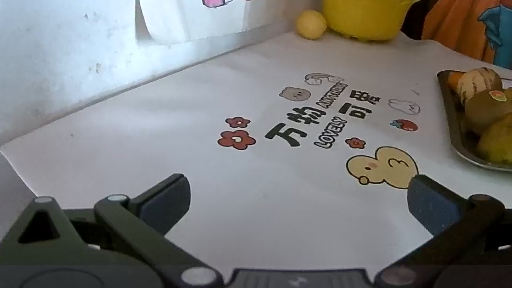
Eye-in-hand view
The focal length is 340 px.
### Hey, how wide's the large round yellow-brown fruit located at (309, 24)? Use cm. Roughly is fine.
5

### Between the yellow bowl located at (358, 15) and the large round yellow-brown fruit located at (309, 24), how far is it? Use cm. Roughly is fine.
10

